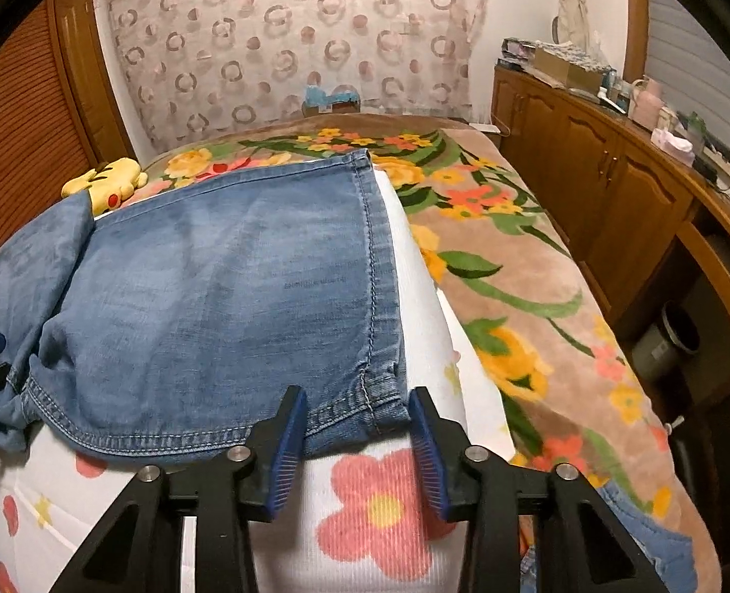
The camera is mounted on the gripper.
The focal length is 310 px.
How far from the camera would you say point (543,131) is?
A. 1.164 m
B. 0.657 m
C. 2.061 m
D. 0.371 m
A. 1.164 m

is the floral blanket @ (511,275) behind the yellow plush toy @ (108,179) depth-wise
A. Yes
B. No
B. No

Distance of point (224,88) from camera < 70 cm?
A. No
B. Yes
A. No

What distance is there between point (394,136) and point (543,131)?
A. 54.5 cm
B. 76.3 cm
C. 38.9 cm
B. 76.3 cm

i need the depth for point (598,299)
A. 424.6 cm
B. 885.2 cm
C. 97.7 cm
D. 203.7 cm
C. 97.7 cm

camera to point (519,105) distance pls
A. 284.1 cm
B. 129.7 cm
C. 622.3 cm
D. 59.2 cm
B. 129.7 cm

